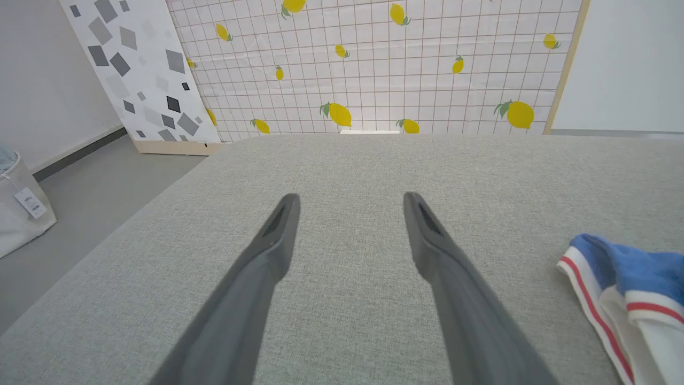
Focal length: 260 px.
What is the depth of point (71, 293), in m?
0.24
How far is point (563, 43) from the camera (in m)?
0.68
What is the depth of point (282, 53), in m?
0.89
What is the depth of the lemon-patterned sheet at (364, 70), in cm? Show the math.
Physical span ≈ 125.7 cm
Edge pixels: (192, 70), (561, 70)
Apparent span = 561 - 192 = 369 px
Distance from the camera = focal length · physical span / apparent span = 260 · 125.7 / 369 = 88.6 cm
